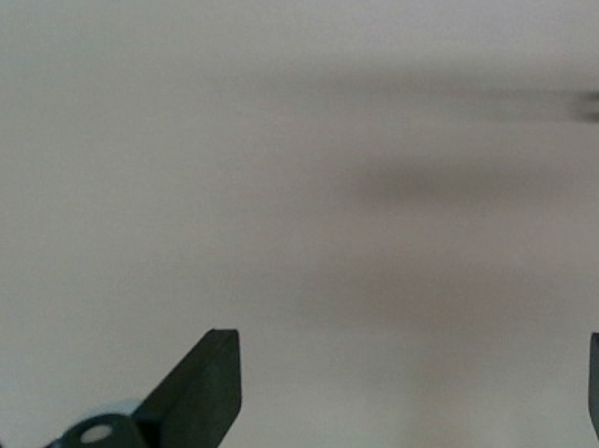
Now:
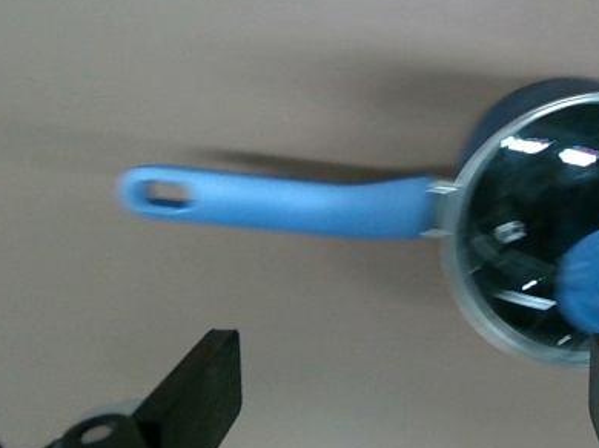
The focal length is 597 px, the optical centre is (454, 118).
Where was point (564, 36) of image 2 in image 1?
out of view
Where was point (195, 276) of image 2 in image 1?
[590, 191]
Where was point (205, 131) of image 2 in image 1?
[598, 79]
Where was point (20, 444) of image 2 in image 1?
[460, 334]
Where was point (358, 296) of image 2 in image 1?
out of view
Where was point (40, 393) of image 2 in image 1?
[475, 294]
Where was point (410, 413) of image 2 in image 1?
out of view
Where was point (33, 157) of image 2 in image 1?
[473, 115]
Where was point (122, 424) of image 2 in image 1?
on the gripper
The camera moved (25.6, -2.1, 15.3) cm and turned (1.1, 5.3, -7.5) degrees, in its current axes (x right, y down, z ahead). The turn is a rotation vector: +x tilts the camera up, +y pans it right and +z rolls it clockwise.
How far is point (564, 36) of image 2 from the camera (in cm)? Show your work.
Match in image 1: out of view, so can't triangulate
Depth ~ 40.0 cm
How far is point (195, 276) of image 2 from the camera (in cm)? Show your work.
Match in image 1: (590, 191)
Lens distortion: small
Corrected for the turn = (590, 191) rotated by (-1.1, -5.3, 7.5) degrees = (522, 215)
Shift in x = 522 - 195 = 327 px
Pixels from centre = 522 - 454 = 68 px
Depth = (focal length * move right - pixels from centre * move ahead) / shift = (597 * 25.6 - 68 * 15.3) / 327 = (15283.2 - 1040.4) / 327 = 14242.8 / 327 = 43.6 cm
